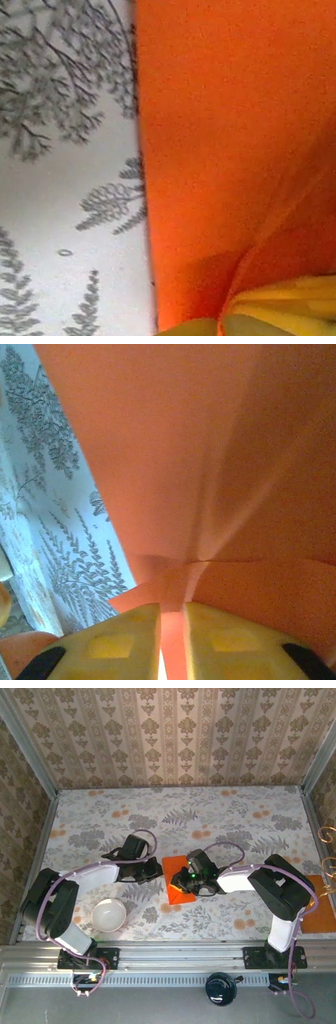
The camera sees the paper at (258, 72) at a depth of 13.8 cm.
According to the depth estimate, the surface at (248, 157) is 14.4 cm from the camera.
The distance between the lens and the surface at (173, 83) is 12.6 cm.
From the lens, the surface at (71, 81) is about 11.3 cm away.
